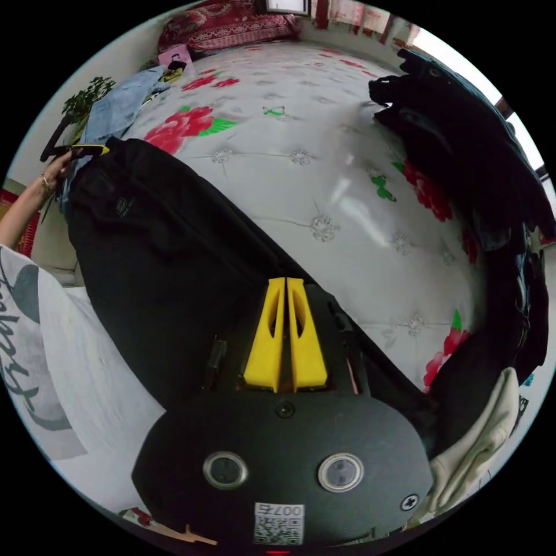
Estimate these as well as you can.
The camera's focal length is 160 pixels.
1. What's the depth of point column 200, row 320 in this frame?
Somewhere near 0.181 m.
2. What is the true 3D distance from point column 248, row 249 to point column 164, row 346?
Straight line: 0.168 m.
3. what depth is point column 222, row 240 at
About 0.182 m from the camera.
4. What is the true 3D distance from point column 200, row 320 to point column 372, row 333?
0.219 m or so.
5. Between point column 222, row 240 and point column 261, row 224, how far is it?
Best guess: 0.053 m.
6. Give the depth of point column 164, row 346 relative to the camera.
It's roughly 0.176 m from the lens.
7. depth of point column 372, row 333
Maybe 0.191 m.
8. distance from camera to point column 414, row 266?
Depth: 0.197 m.
